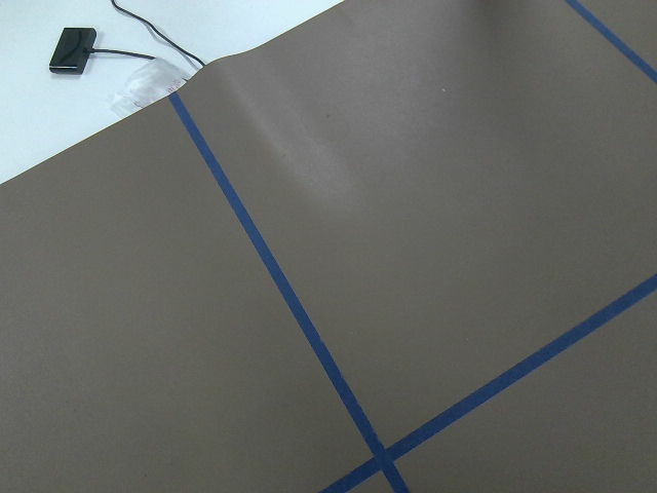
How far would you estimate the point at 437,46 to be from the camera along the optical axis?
0.48 m

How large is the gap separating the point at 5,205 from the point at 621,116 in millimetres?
598

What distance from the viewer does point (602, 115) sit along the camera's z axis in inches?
17.36

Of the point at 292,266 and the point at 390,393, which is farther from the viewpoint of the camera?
the point at 292,266

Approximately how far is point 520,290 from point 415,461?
0.16 m

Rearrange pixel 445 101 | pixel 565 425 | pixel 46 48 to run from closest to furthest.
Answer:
1. pixel 565 425
2. pixel 445 101
3. pixel 46 48

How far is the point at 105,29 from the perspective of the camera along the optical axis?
0.69 m

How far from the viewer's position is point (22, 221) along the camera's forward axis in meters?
0.46

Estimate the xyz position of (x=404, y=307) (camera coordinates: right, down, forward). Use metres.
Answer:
(0.064, 0.049, 0.398)

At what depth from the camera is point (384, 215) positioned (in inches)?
16.88

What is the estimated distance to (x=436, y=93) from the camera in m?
0.47

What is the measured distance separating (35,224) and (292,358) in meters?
0.29

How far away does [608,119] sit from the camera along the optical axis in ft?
1.44

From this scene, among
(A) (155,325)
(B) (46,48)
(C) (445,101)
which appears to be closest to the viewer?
(A) (155,325)

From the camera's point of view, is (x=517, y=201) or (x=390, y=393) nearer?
(x=390, y=393)

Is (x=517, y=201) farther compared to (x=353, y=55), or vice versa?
(x=353, y=55)

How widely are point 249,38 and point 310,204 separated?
13.55 inches

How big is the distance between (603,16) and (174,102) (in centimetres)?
44.5

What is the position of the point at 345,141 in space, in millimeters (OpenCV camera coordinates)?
(16, -103, 459)

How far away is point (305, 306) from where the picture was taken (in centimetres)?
40.7

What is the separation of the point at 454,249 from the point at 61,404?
0.36 metres

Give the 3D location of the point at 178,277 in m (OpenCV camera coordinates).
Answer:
(-0.135, 0.026, 0.428)

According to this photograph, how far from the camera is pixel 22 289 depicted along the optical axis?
0.44 metres
